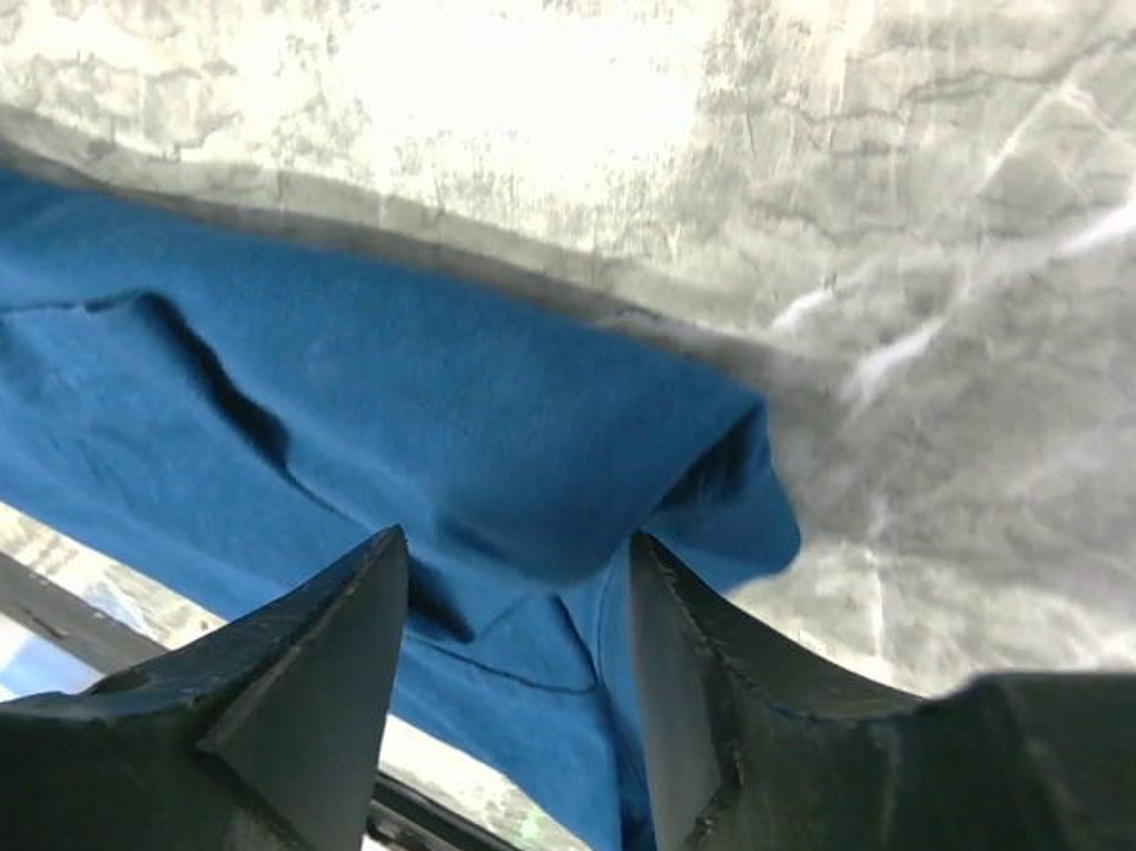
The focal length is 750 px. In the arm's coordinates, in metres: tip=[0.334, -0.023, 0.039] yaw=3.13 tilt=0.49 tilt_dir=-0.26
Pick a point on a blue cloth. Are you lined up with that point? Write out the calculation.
Blue cloth: at (216, 405)
Going straight down, the gripper lands at: (513, 547)
Offset right in the image ≈ -0.081 m
Offset up in the image ≈ 0.003 m
Image right, in the arm's axes = (cos(yaw), sin(yaw)) = (cos(3.13), sin(3.13)) = (-1.000, 0.012)
Image up, in the arm's axes = (-sin(yaw), cos(yaw)) = (-0.012, -1.000)
Move = offset right × image right + offset up × image up = -0.081 × (-1.000, 0.012) + 0.003 × (-0.012, -1.000) = (0.081, -0.004) m
Goal = tip + move = (0.334, -0.023) + (0.081, -0.004) = (0.415, -0.027) m
Distance to move = √(0.081² + (-0.004)²) = 0.081 m
Lined up (within 0.02 m)? 0.081 ≥ 0.02, so no
